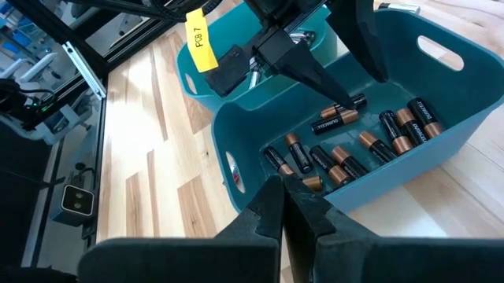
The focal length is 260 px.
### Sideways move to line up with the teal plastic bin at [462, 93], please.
0.153 m to the right.

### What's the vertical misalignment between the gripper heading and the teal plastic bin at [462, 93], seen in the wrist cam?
0.022 m up.

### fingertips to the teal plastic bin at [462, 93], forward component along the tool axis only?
About 0.105 m.

